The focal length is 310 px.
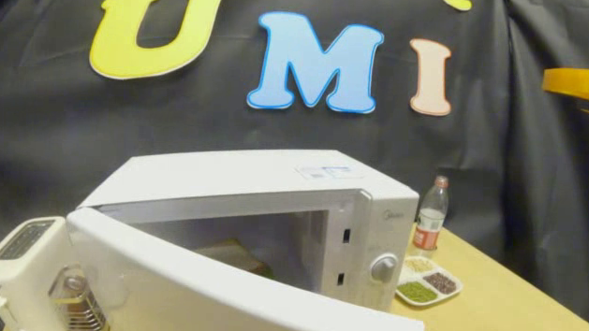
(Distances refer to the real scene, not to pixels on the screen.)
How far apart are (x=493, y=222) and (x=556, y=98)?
58.4 cm

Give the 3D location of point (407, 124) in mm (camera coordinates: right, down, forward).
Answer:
(343, -156, 884)

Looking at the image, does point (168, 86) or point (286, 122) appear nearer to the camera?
point (168, 86)

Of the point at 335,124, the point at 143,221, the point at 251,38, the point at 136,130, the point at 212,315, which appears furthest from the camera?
the point at 335,124

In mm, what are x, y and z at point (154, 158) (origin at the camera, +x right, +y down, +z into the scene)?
(-265, -28, 525)

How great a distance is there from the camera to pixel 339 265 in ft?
1.350

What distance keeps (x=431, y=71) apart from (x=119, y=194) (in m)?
0.925

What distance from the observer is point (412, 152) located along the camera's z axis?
2.963ft

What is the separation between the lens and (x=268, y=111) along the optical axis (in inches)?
29.45

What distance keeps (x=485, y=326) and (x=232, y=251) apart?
1.695 ft

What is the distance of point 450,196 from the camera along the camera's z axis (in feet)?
3.007

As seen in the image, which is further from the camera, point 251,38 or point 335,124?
point 335,124

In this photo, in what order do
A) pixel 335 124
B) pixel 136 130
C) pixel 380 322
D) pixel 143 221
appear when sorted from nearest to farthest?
1. pixel 380 322
2. pixel 143 221
3. pixel 136 130
4. pixel 335 124

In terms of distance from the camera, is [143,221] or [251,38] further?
[251,38]

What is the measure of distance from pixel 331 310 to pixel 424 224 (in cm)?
57.6

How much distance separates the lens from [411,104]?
34.59 inches

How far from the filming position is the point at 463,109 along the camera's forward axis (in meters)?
0.915

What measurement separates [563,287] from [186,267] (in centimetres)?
118.1

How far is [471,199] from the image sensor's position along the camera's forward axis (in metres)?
0.916

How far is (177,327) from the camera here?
180 millimetres

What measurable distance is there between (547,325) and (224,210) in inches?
26.66

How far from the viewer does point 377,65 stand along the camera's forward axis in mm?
821

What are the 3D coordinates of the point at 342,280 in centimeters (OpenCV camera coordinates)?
(7.0, 19.7, 42.0)
